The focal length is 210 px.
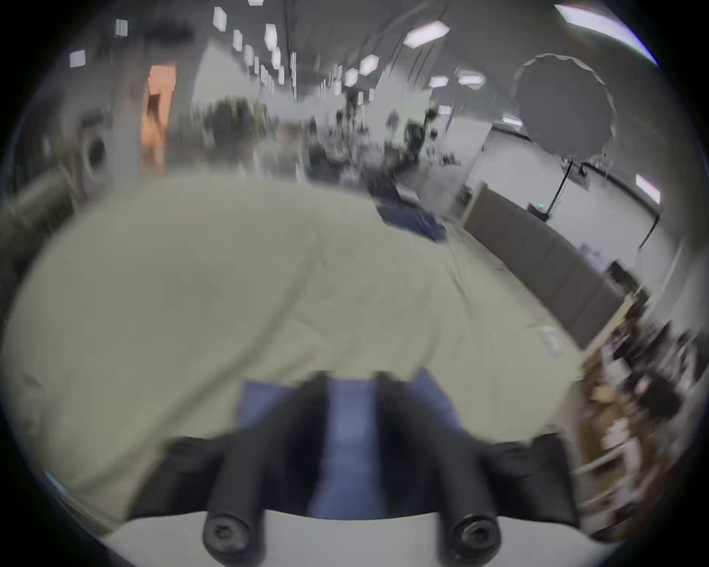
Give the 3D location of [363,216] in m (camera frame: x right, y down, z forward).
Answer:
(0.037, -0.283, 0.848)

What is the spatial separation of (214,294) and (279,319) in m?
0.122

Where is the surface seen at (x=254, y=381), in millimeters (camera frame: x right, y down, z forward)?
(-121, 118, 218)

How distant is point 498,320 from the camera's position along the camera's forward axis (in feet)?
1.709

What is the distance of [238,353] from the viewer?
0.784 ft

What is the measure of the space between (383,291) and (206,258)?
0.382m

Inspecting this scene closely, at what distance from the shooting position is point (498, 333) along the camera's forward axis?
0.464m

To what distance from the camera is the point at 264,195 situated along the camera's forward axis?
0.731 metres

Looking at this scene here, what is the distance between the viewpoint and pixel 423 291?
20.22 inches

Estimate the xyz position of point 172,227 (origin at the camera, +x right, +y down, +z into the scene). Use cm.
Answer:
(-46.7, -14.6, 39.4)

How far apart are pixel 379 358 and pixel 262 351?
0.170m

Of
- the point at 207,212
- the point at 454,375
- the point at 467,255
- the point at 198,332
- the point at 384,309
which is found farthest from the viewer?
the point at 467,255

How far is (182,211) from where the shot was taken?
1.519 ft

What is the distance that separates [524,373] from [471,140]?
3276 mm

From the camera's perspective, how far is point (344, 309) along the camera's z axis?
0.373 m

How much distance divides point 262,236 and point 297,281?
18.9 cm

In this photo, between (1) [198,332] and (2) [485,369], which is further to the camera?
(2) [485,369]

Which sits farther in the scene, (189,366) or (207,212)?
(207,212)

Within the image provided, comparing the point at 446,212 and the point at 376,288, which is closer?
the point at 376,288

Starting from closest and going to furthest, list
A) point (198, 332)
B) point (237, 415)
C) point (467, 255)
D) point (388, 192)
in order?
point (237, 415) → point (198, 332) → point (467, 255) → point (388, 192)

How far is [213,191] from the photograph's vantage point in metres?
0.637

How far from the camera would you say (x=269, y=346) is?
0.264m

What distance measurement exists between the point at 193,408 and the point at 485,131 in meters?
3.533
